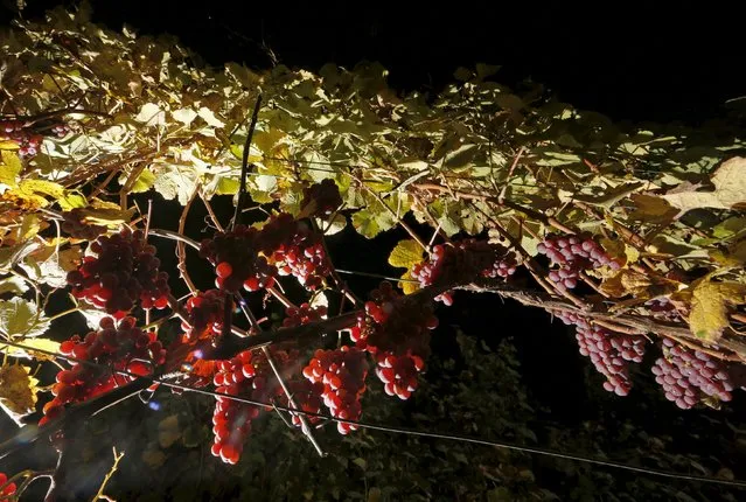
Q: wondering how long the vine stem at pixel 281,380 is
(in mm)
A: 241 mm
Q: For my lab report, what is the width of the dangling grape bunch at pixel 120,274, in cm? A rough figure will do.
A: 12 cm
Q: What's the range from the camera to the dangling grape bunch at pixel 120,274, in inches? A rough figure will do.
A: 28 in
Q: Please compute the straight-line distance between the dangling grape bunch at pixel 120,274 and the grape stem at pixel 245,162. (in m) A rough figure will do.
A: 0.23 m
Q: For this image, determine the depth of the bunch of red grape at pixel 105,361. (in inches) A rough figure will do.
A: 28 in
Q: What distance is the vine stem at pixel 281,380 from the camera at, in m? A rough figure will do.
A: 0.74 m
